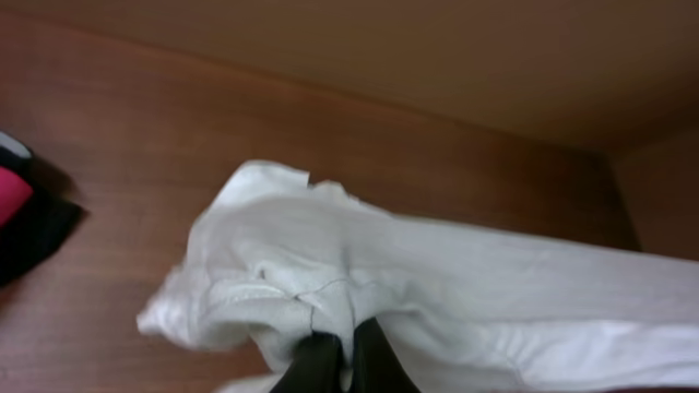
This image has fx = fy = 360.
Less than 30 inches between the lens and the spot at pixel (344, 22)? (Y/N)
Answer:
Y.
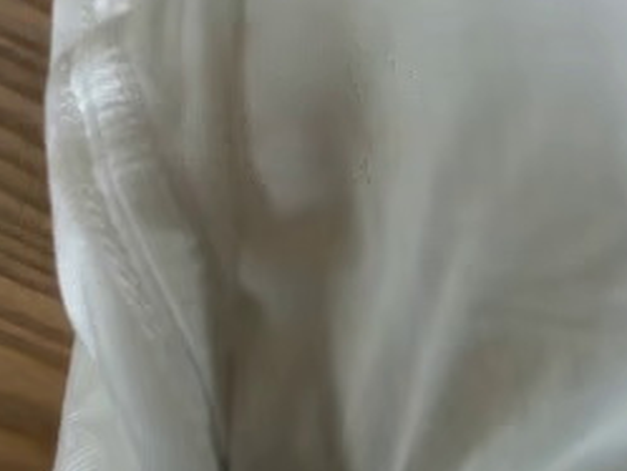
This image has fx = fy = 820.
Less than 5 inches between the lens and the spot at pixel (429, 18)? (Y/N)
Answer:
N.
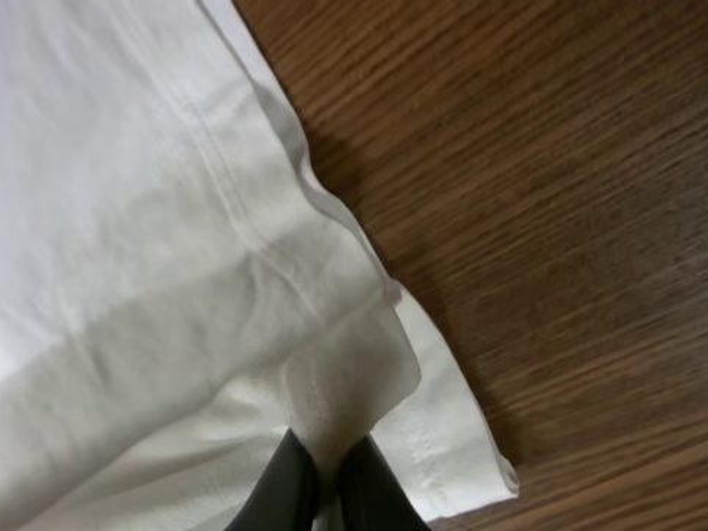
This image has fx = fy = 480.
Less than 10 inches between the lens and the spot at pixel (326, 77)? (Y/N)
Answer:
Y.
